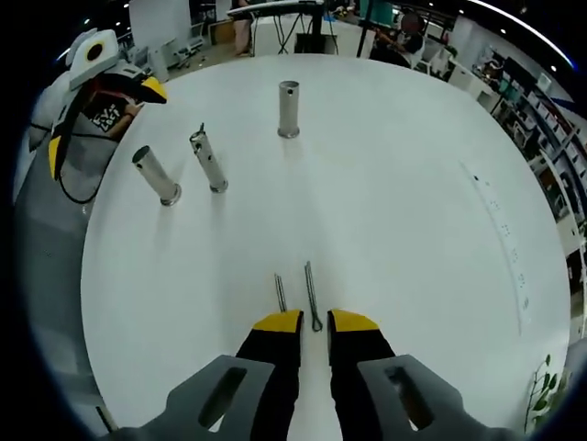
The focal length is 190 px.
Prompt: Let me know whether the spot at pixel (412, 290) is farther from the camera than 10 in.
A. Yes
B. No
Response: B

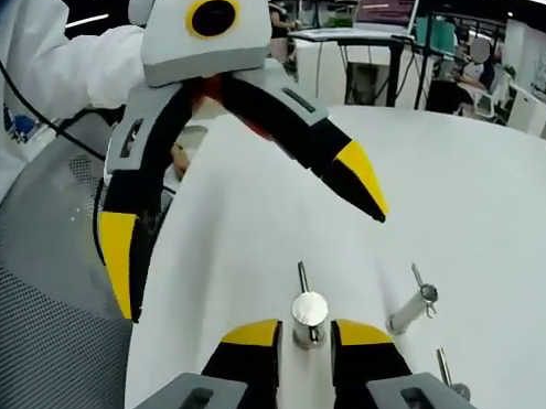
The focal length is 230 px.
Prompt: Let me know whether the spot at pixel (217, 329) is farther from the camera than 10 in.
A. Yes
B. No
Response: B

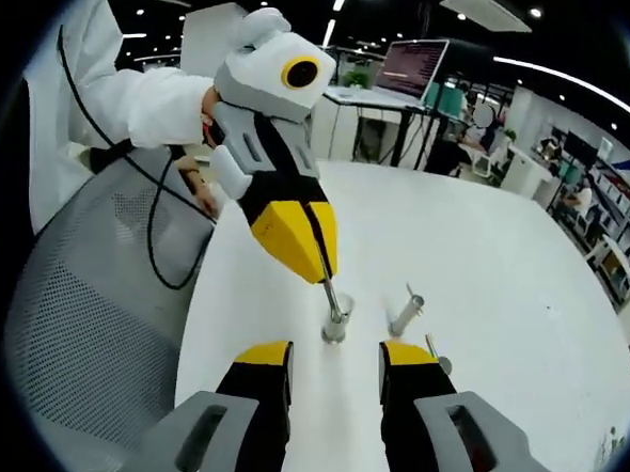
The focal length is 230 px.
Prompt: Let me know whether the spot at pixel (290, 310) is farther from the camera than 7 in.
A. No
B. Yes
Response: B

